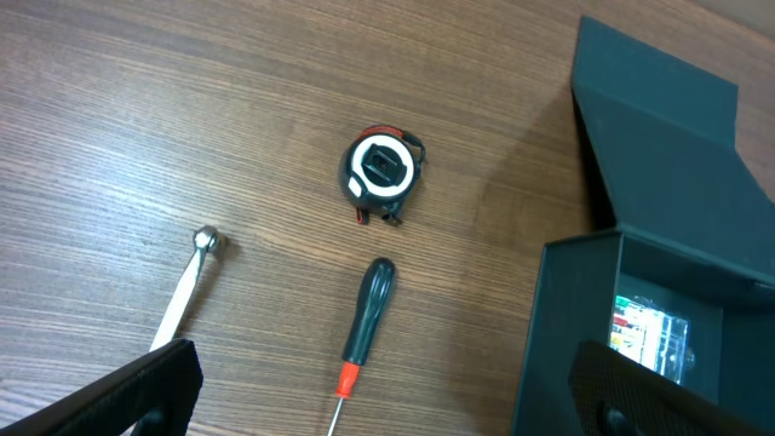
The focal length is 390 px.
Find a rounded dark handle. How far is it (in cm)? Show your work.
Location: (378, 285)
Endpoints: (348, 361), (387, 260)
Size in pixels = sqrt((387 - 348)^2 + (361 - 260)^2) = 108 px
Actual size ≈ 7.5 cm
Depth = focal length * actual size / size in pixels = 390 * 7.5 / 108 = 27.1 cm
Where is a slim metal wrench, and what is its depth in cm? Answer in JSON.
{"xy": [208, 237], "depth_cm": 24.4}
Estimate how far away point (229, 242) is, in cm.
27.8
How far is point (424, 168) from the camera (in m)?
0.323
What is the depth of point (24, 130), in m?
0.260
